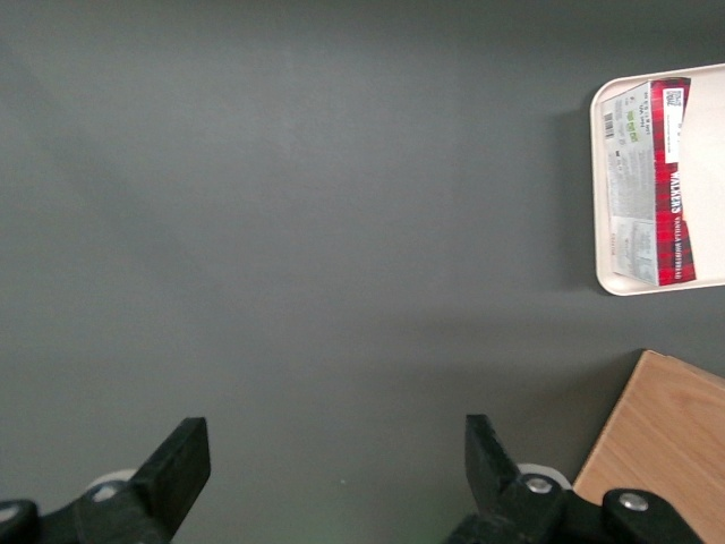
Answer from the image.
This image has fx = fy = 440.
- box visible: yes
